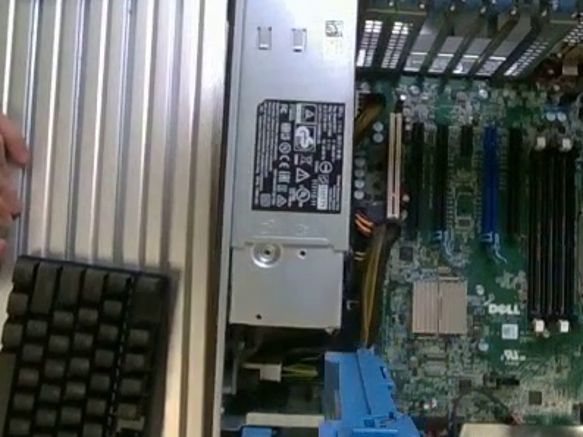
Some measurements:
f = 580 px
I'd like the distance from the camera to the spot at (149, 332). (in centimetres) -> 45.8
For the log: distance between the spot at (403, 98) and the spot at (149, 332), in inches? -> 11.0
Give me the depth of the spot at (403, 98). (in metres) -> 0.480
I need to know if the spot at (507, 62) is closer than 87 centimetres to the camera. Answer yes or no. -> Yes.
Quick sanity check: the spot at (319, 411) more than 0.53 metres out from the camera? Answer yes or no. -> No.
